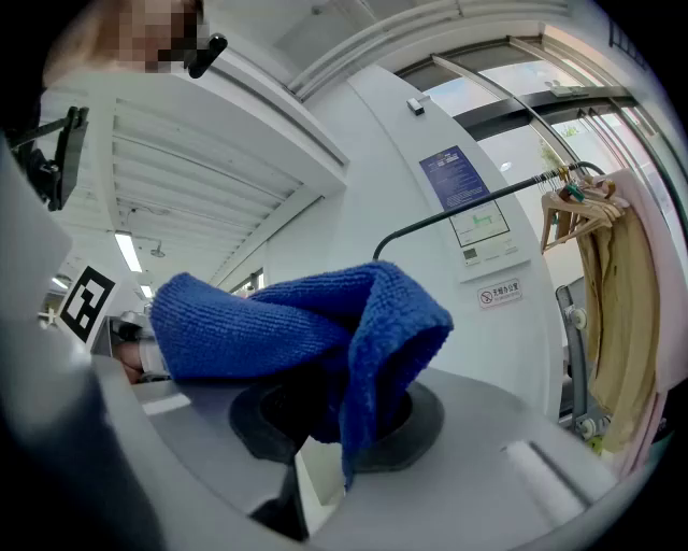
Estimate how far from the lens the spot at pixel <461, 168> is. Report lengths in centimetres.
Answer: 77.8 centimetres
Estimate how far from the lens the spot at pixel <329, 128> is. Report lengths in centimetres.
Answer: 157.4 centimetres
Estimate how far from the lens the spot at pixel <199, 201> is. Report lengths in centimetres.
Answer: 128.7 centimetres
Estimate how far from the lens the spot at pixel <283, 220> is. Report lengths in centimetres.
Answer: 172.3 centimetres
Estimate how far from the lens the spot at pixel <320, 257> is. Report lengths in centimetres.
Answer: 142.7 centimetres
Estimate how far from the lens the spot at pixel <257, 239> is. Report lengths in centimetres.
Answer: 202.8 centimetres
